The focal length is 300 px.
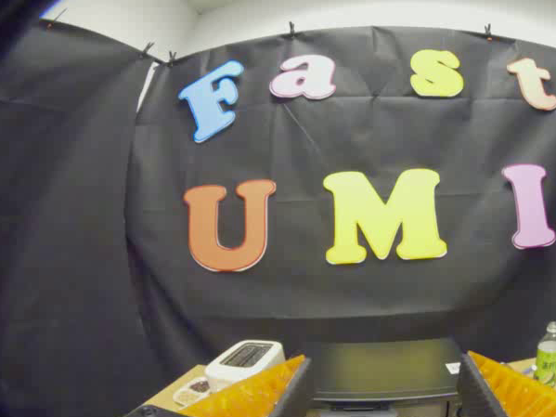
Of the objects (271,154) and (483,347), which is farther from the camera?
(271,154)

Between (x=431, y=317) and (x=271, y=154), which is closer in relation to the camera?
(x=431, y=317)

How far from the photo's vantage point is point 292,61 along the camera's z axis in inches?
42.95

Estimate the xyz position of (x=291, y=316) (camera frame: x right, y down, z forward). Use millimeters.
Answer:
(26, 352, 835)

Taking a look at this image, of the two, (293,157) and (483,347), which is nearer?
(483,347)

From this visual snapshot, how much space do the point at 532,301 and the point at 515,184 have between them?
44.4cm

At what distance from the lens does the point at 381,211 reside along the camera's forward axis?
2.835ft

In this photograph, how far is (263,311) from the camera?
0.864 m

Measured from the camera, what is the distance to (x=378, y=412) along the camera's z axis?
0.306 meters

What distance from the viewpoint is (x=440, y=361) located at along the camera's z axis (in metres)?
0.389

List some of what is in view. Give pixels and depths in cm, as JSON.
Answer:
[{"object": "toaster oven", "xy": [381, 405], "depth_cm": 31.0}]

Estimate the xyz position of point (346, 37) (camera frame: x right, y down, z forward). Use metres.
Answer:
(0.198, -0.829, 1.070)

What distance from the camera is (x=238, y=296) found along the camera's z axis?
90.1cm

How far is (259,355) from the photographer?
2.003 ft

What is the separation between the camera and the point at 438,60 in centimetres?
94.8

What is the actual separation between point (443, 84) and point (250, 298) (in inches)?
42.28

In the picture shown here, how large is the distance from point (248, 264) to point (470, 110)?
952 millimetres

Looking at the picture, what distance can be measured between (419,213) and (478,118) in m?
0.470
